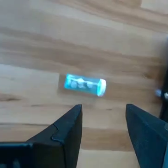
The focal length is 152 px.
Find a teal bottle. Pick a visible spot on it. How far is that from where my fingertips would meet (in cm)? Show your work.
Where the fingertips would meet: pixel (106, 110), depth: about 10.9 cm
Teal bottle: pixel (85, 85), depth: about 25.1 cm
Ahead = object depth - fingertip depth = 25.1 - 10.9 = 14.2 cm
Right of the fingertips: about -2.2 cm
Down from the fingertips: about -1.7 cm
Total distance = sqrt(ahead^2 + right^2 + down^2) = sqrt(14.2^2 + (-2.2)^2 + (-1.7)^2) = 14.5 cm
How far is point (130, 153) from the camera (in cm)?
30.3
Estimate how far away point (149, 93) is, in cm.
28.8
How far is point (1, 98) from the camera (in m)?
0.231
